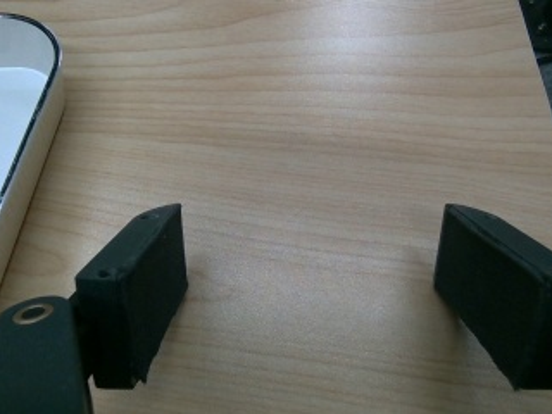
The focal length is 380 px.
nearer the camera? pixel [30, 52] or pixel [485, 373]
Pixel [485, 373]
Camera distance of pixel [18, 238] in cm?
11.3 cm
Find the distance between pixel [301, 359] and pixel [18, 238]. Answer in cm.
9.0 cm
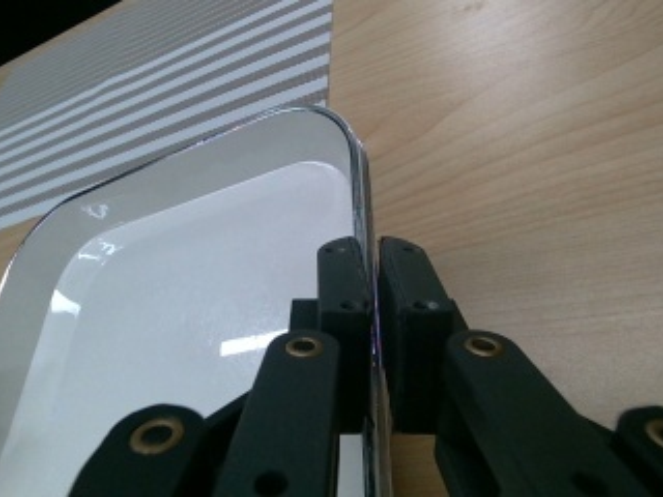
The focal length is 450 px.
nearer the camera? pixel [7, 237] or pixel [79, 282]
Pixel [79, 282]
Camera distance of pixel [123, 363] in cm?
17.2 cm
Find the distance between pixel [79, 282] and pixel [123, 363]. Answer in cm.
4.9 cm
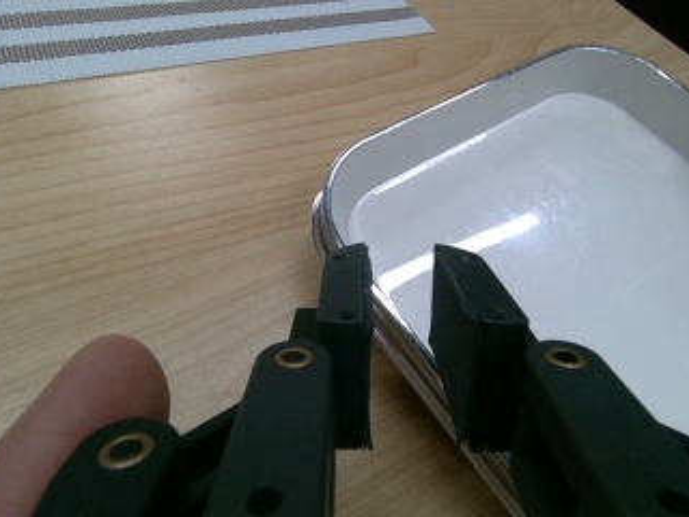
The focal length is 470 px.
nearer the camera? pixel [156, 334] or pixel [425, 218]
Pixel [156, 334]
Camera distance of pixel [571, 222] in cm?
17.3 cm
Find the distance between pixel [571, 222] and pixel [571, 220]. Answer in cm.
0.1 cm
